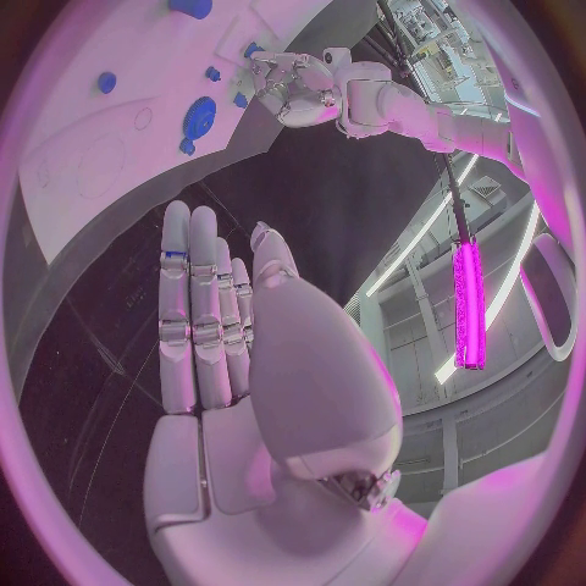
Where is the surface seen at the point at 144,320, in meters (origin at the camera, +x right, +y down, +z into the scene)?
(-0.586, 0.093, 0.521)

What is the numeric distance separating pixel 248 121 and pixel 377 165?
1077 mm

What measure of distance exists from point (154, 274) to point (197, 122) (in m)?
0.629

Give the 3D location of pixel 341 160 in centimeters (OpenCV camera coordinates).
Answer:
(36.8, -72.6, 96.5)

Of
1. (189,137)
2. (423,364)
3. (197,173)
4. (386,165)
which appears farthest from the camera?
(423,364)

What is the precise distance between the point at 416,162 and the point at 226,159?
144.6 centimetres

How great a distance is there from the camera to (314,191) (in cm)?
105.4

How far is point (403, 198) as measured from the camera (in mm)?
1068

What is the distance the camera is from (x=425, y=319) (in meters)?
1.791

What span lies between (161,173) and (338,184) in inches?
43.72

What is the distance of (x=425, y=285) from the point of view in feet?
7.368

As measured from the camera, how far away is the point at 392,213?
111.9cm

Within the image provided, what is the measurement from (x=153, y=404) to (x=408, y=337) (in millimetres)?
3144

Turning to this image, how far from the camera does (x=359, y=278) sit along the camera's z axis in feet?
4.439

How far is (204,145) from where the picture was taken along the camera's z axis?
25.1 cm

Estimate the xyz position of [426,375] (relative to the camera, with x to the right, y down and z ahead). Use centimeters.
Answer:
(214.6, 103.2, 188.7)

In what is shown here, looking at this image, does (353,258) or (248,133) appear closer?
(248,133)

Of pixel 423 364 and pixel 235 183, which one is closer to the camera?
pixel 235 183

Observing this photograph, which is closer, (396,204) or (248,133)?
(248,133)

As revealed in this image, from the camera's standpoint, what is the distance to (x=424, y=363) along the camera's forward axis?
77.99 inches

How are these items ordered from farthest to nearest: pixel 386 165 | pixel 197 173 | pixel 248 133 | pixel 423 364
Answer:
pixel 423 364 → pixel 386 165 → pixel 248 133 → pixel 197 173

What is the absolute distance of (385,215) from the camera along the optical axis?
1.128 m

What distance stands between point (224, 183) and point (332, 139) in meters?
0.760
